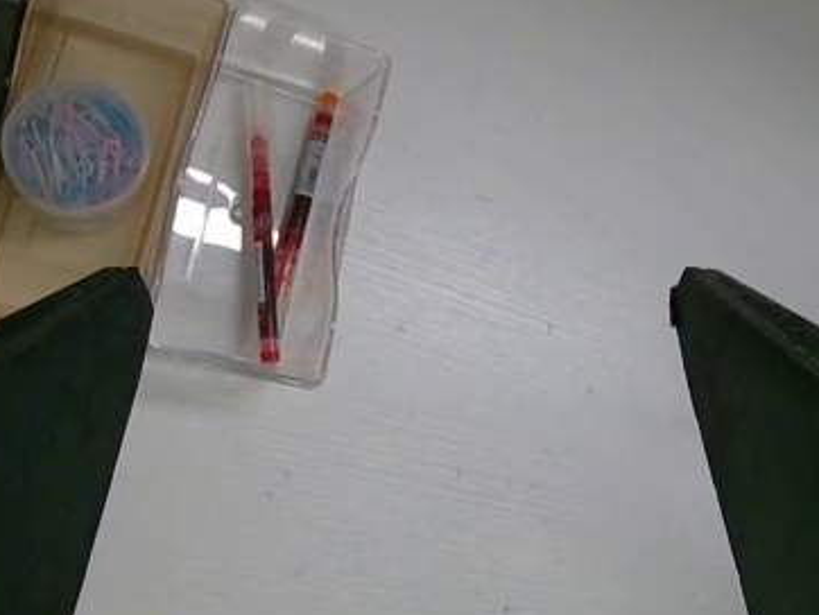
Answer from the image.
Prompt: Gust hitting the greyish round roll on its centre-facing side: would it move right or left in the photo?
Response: Left.

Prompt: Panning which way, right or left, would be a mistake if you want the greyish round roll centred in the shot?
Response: Right.

